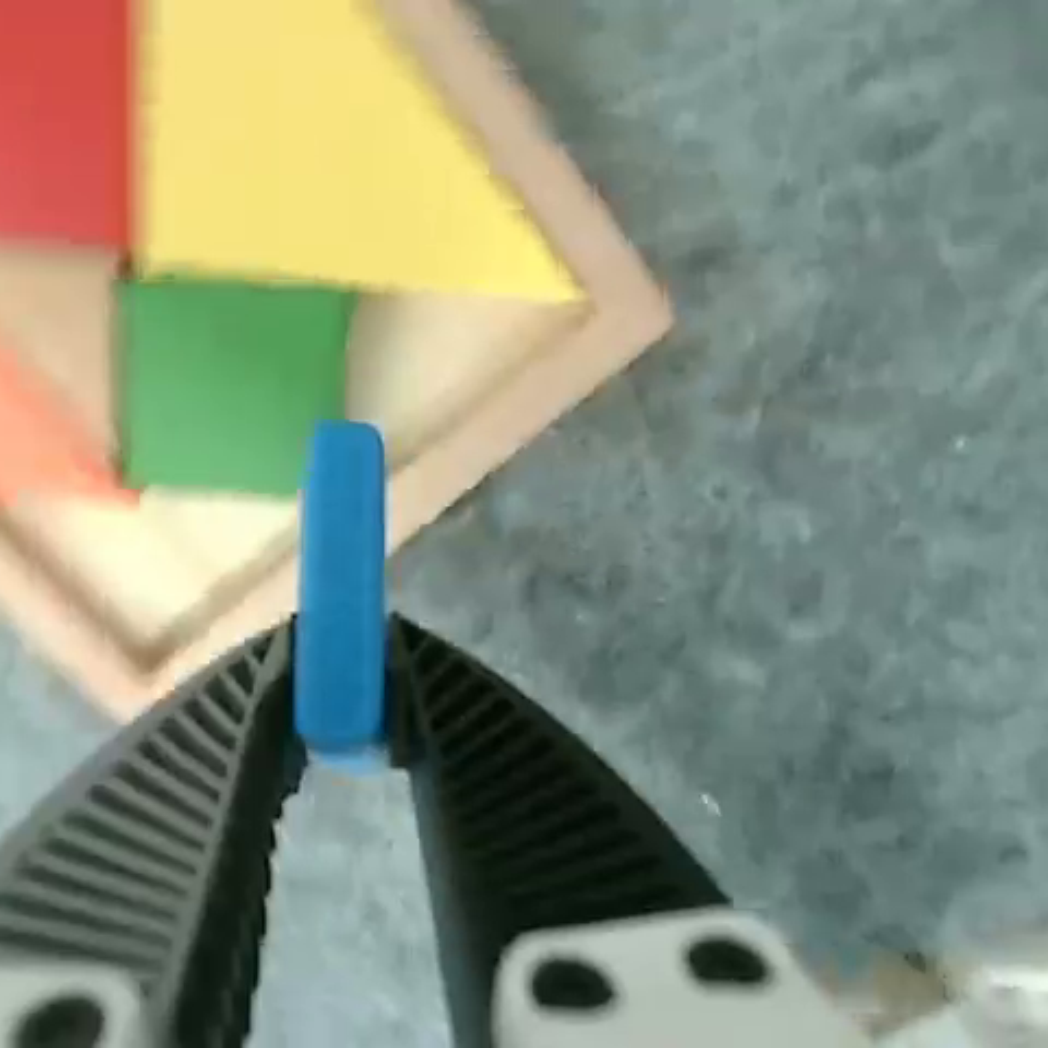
**To put the green square where the wooden tray at <601, 348> is, should it go right or left in the photo?**
right

**For moving the green square to the yellow triangle, state the direction in the image: up or down.**
up

**In the image, going from the wooden tray at <601, 348> to the yellow triangle, is the direction up or down?**
up

**The wooden tray at <601, 348> stays put; if you carried the yellow triangle there, would you move it right or left across the image?**
right

**The green square wider than 2 centimeters? Reply YES or NO.**
YES

